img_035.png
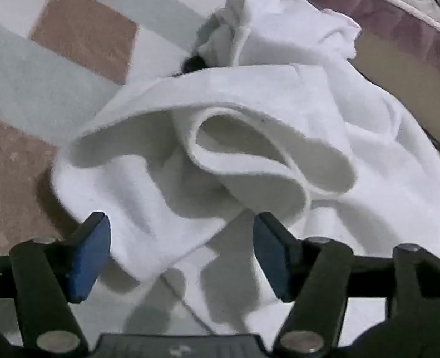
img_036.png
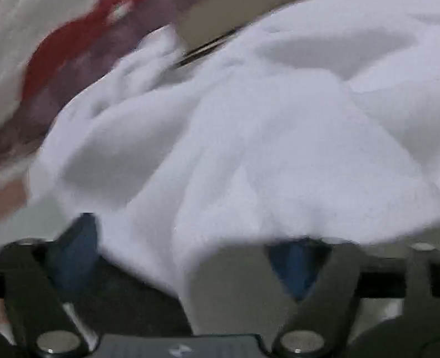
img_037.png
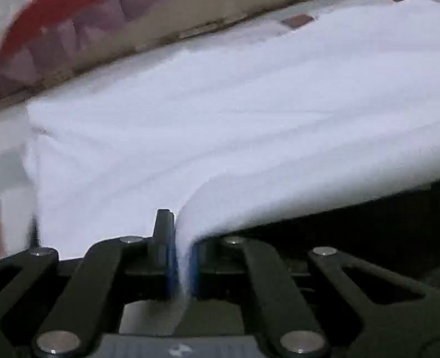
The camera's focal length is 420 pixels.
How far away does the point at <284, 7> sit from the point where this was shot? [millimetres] 511 millimetres
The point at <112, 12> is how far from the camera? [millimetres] 466 millimetres
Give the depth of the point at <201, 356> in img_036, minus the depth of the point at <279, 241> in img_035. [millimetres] -61 millimetres
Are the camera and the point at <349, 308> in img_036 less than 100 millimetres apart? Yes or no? yes
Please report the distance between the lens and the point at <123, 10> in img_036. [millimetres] 448 millimetres
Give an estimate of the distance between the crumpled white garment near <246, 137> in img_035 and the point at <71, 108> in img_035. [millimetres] 92 millimetres
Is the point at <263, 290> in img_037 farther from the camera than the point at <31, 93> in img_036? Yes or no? no
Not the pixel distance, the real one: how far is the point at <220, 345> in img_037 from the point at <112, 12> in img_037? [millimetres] 480 millimetres
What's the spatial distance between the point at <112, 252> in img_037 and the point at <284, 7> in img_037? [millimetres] 490 millimetres
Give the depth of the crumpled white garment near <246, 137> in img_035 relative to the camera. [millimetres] 173 millimetres
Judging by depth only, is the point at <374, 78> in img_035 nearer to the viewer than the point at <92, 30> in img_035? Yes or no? no
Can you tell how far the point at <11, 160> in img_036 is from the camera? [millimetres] 444 millimetres
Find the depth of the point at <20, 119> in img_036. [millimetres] 487 millimetres
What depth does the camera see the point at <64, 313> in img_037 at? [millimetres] 70 millimetres
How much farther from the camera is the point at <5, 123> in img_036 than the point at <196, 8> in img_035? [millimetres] 140 millimetres
